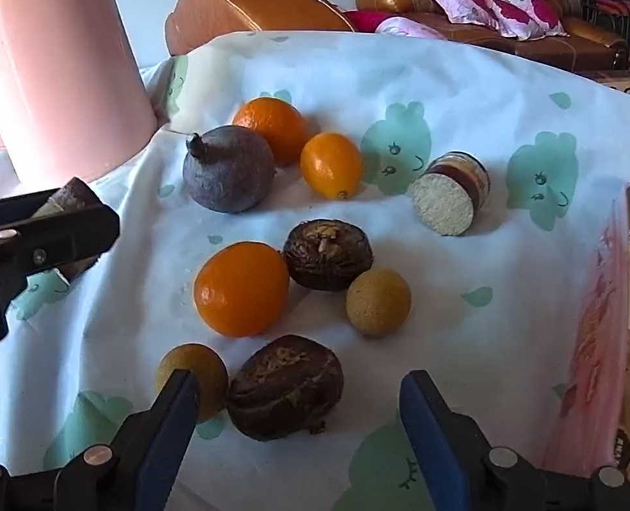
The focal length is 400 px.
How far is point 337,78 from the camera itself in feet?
0.820

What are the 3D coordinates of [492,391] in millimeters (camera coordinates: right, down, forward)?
(66, 49, 130)

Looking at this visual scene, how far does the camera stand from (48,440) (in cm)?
12.3

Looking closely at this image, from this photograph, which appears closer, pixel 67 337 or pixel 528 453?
pixel 528 453

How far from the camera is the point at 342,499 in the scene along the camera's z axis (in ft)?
0.357

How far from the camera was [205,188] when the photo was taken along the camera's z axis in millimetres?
199

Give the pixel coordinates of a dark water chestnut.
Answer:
(285, 387)

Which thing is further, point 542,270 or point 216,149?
point 216,149

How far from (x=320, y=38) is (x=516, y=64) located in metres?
0.146

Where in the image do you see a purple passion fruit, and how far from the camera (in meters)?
(228, 168), 0.194 meters

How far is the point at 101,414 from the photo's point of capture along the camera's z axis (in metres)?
0.129

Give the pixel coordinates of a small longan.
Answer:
[205,369]

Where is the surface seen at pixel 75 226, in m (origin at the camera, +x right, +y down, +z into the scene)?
(-0.082, -0.011, 0.118)

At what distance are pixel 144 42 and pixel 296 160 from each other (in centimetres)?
216.0

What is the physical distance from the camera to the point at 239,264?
0.491 ft

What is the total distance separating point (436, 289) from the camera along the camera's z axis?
169 mm

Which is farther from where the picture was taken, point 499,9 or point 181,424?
point 499,9

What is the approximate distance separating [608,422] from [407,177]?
0.180 meters

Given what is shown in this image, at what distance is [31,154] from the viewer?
0.815ft

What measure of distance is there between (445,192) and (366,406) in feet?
0.349
